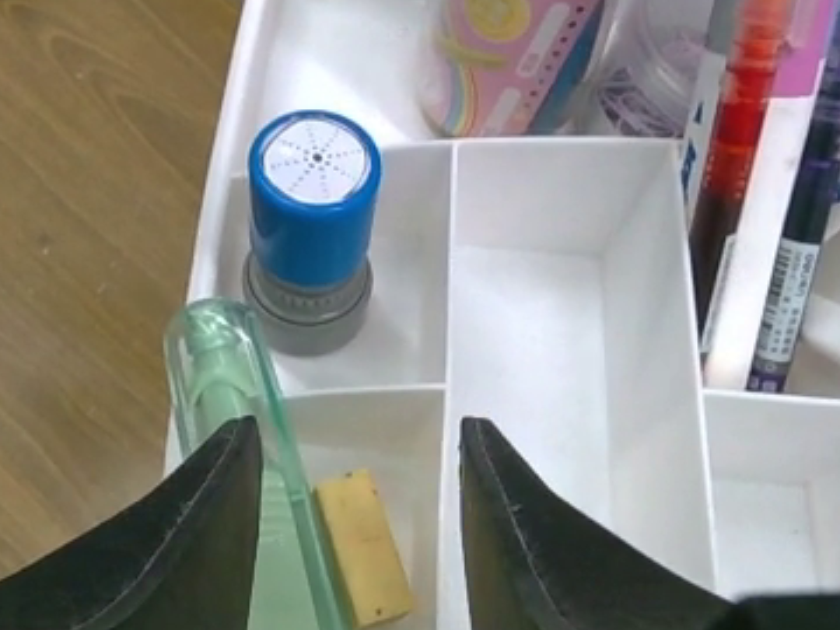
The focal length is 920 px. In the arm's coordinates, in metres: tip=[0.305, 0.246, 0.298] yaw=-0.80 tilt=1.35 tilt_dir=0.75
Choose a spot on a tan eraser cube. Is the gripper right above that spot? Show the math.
Tan eraser cube: pixel (372, 570)
Spot straight below the gripper: (338, 531)
Offset right in the image ~ 0.007 m
Offset up in the image ~ -0.008 m
Image right, in the arm's axes = (cos(yaw), sin(yaw)) = (cos(-0.80), sin(-0.80)) = (0.697, -0.717)
Image up, in the arm's axes = (-sin(yaw), cos(yaw)) = (0.717, 0.697)
Move = offset right * image right + offset up * image up = 0.007 * (0.697, -0.717) + (-0.008) * (0.717, 0.697) = (-0.001, -0.011) m
New position = tip + move = (0.305, 0.246) + (-0.001, -0.011) = (0.304, 0.235) m
Distance to move = sqrt((-0.001)**2 + (-0.011)**2) = 0.011 m
Lined up (within 0.02 m)? 0.011 < 0.02, so yes
